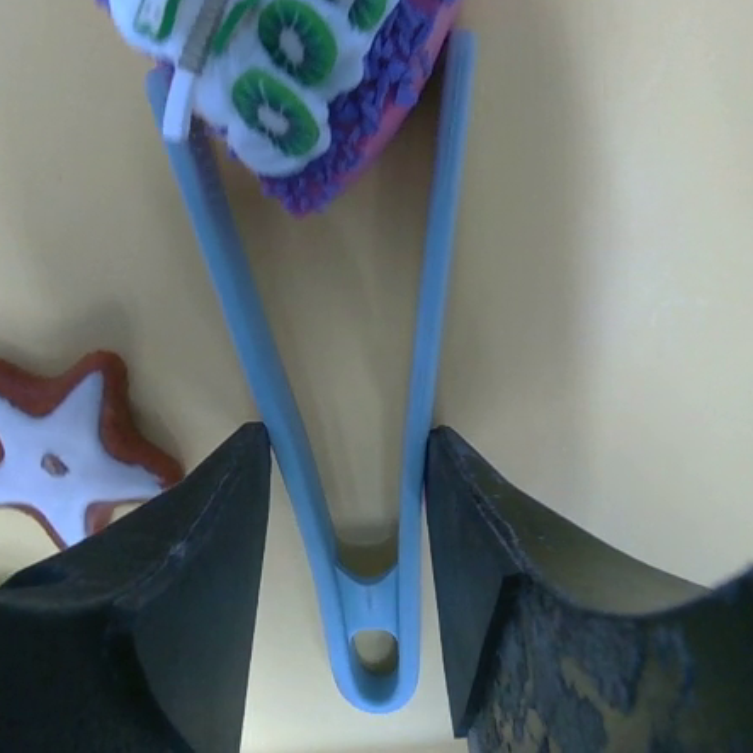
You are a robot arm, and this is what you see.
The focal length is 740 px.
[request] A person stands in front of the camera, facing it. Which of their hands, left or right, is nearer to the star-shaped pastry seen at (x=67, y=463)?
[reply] right
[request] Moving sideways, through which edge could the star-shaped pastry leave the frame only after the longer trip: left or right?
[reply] right
